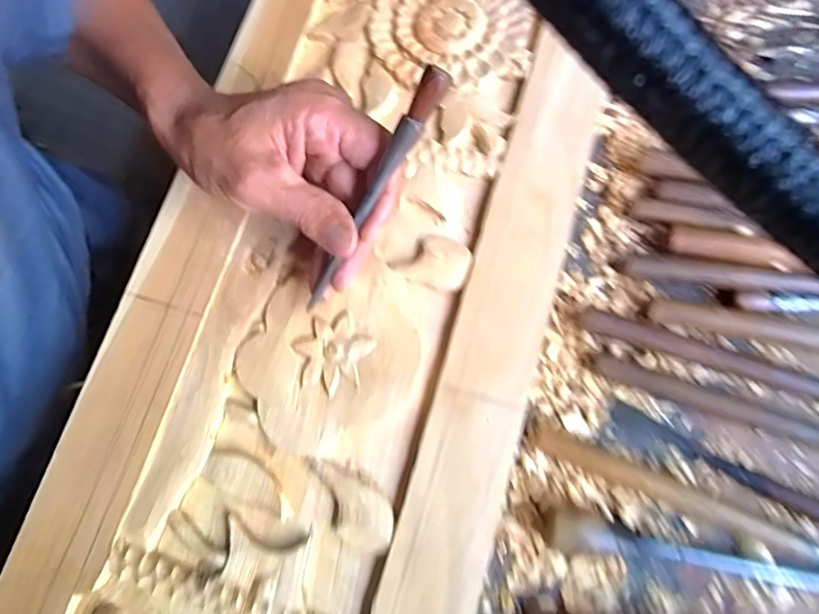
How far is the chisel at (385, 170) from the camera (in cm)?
27.8
